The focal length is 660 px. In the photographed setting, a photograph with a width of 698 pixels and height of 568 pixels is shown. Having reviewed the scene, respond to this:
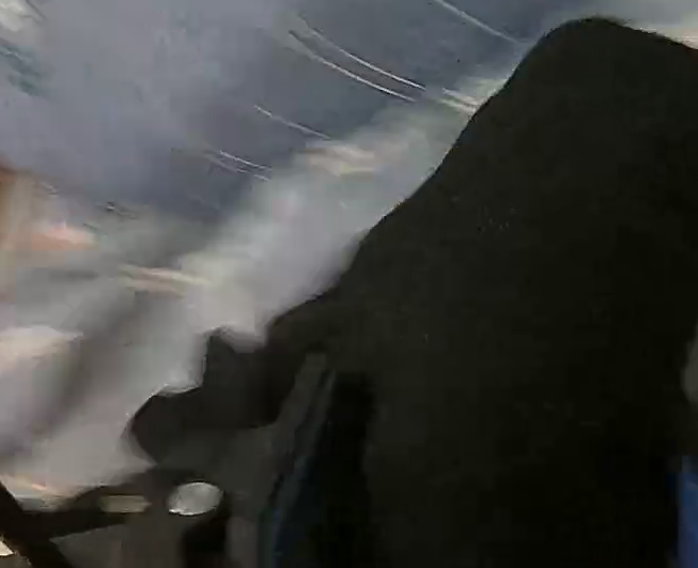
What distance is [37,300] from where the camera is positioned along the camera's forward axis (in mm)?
610

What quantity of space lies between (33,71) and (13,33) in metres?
0.040

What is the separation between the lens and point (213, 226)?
585 mm

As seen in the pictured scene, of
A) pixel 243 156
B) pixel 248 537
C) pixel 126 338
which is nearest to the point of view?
pixel 248 537

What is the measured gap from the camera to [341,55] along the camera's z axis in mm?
375

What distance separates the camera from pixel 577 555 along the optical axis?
8.7 cm

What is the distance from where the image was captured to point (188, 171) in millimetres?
528

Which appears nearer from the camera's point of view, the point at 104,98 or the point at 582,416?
the point at 582,416

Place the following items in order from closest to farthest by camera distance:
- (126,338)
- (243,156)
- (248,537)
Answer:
(248,537) < (243,156) < (126,338)

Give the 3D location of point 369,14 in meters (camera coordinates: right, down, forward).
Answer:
(0.008, -0.148, 0.344)

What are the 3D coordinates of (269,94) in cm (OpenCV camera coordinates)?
(-5.5, -12.4, 42.5)

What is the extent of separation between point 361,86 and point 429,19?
0.070 meters

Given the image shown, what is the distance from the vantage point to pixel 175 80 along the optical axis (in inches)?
17.68

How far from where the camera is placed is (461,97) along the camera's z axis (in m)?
0.341

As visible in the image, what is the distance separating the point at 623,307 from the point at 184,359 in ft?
1.439

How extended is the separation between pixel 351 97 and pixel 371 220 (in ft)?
0.331

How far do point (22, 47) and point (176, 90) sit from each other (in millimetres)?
191

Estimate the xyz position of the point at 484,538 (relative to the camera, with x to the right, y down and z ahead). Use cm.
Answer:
(1.8, 3.7, 9.0)

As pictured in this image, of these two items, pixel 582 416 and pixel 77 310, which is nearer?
pixel 582 416

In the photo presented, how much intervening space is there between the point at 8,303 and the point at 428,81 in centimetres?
52.1

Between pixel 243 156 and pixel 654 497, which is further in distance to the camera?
pixel 243 156

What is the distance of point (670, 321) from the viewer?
0.102 metres

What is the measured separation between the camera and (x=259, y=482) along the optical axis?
8.9 cm
